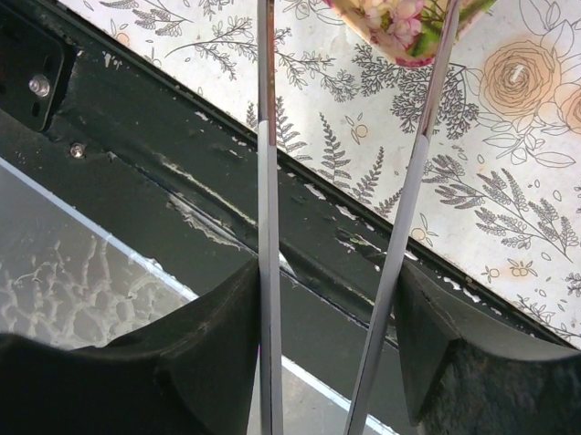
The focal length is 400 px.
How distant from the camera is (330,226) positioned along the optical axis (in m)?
0.26

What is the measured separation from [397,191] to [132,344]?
0.640 ft

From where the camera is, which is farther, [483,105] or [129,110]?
[129,110]

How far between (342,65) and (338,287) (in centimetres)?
14.2

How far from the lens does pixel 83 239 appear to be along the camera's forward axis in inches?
12.93

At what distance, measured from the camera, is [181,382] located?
6.6 cm

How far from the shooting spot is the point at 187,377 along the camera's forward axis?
0.226ft

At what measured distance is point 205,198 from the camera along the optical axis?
0.28 metres

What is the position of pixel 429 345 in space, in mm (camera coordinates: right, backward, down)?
(32, -88, 29)

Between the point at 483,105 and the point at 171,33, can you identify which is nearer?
the point at 483,105

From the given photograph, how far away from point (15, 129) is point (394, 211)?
0.29 metres

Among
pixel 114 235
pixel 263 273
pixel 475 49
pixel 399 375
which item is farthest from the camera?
pixel 114 235

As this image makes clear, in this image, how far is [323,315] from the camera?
272 millimetres

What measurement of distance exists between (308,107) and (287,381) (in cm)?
19.9

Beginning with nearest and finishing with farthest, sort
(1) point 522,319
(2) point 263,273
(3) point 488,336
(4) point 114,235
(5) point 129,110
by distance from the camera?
(3) point 488,336 < (2) point 263,273 < (1) point 522,319 < (5) point 129,110 < (4) point 114,235

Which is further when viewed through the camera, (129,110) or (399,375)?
(129,110)

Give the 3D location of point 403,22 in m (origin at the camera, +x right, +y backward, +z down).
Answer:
(0.063, -0.213, -0.108)

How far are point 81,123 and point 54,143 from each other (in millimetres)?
30

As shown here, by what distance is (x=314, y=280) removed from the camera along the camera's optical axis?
0.887ft

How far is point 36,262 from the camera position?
35.3 cm

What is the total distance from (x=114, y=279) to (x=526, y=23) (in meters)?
0.33

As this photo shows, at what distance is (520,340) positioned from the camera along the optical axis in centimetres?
7.1

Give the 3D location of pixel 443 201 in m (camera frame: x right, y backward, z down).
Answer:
(0.093, -0.231, -0.010)
